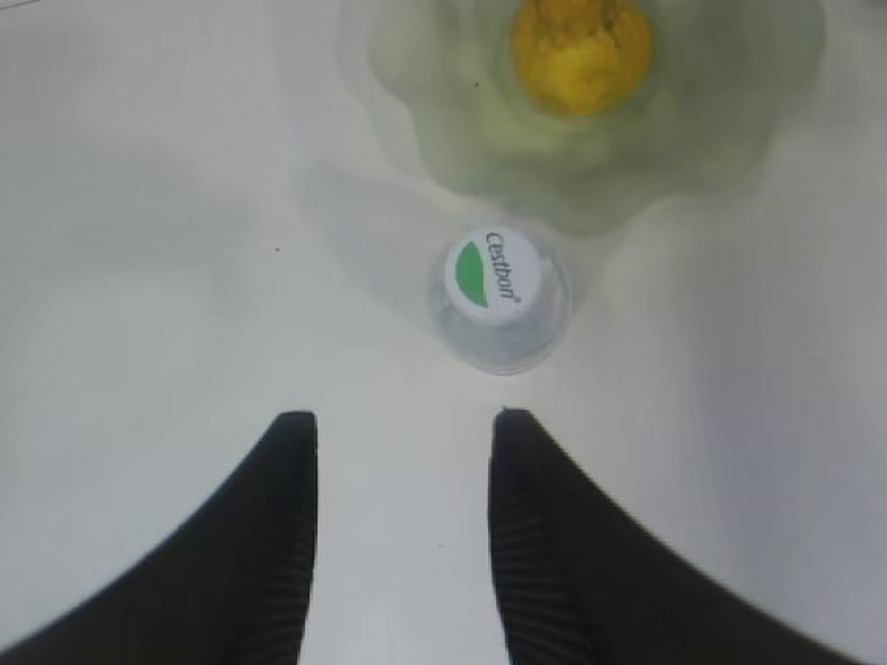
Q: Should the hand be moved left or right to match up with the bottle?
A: For the bottle, it's right.
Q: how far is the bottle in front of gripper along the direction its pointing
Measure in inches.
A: The bottle: 4.9 inches.
